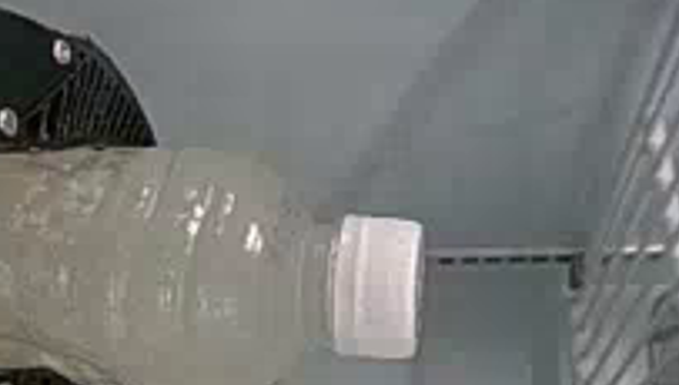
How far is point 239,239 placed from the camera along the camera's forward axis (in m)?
0.143

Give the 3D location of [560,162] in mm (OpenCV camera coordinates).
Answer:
(108, -15, 353)

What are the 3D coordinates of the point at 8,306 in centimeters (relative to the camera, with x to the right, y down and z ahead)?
(-6.3, 2.2, 14.1)

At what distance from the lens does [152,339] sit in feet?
0.458

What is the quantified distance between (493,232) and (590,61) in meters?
0.139

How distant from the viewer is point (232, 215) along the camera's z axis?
0.475 feet

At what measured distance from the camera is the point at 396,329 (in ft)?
0.490

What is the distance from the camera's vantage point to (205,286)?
0.140 m

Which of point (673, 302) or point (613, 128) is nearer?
point (673, 302)

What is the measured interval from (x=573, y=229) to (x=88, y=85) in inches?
12.25

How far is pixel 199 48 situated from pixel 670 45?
18.3 centimetres

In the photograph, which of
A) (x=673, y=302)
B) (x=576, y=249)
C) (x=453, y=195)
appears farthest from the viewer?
(x=576, y=249)

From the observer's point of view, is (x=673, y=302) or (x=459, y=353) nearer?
(x=673, y=302)

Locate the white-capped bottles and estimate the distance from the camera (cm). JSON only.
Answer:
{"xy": [178, 266], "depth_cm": 14.0}

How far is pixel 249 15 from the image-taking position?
28.4 centimetres

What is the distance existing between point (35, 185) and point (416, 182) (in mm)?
248

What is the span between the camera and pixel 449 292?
0.465m

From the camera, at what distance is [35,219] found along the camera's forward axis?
143 millimetres
